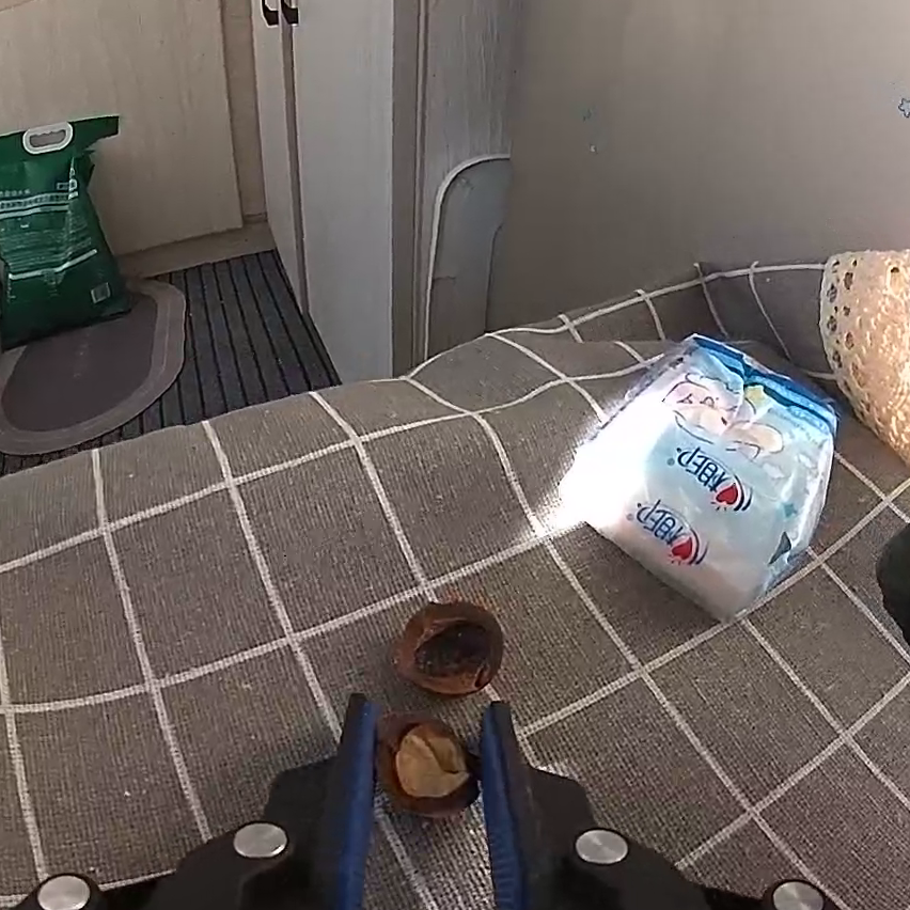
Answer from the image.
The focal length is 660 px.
**A helper must lay a rope straight from the camera to one object. Which requires the longest rope, the small brown nut-like scrap at (446, 647) or the green sack at (56, 262)?**
the green sack

**If the camera were pointing due north, would the green sack at (56, 262) be east or west of the small brown nut-like scrap at (446, 647)?**
west

**Seen by the camera, which item is not farther right, the green sack at (56, 262) or the small brown nut-like scrap at (446, 647)?**
the green sack

**If each object's y is its pixel distance from the top edge of the image, which is farther from zero, the small brown nut-like scrap at (446, 647) or the green sack at (56, 262)?**
the small brown nut-like scrap

